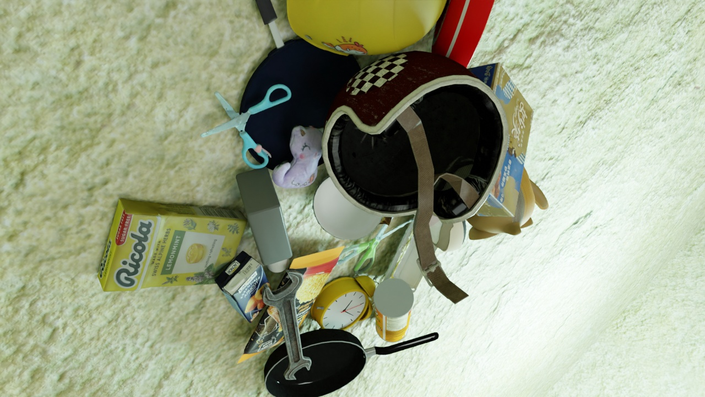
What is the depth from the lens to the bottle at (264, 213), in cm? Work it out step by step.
Edges: (251, 170), (280, 272)
Actual span parallel to the image plane ≈ 15.5 cm
Apparent span = sqrt((280 - 251)^2 + (272 - 170)^2) = 106 px
Focal length ≈ 510 px
Distance from the camera = focal length * actual span / apparent span = 510 * 15.5 / 106 = 74.6 cm
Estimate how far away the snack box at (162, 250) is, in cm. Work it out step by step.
Edges: (106, 242), (236, 253)
Actual span parallel to the image plane ≈ 17.9 cm
Apparent span = sqrt((236 - 106)^2 + (253 - 242)^2) = 130 px
Distance from the camera = focal length * actual span / apparent span = 510 * 17.9 / 130 = 70.2 cm
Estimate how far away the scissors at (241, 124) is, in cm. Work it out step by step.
Edges: (281, 84), (253, 169)
Actual span parallel to the image plane ≈ 11.5 cm
Apparent span = sqrt((281 - 253)^2 + (169 - 84)^2) = 89 px
Distance from the camera = focal length * actual span / apparent span = 510 * 11.5 / 89 = 65.9 cm
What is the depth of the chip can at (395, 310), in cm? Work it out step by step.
Edges: (393, 278), (393, 342)
Actual span parallel to the image plane ≈ 13.0 cm
Apparent span = 342 - 278 = 64 px
Distance from the camera = focal length * actual span / apparent span = 510 * 13.0 / 64 = 103.6 cm
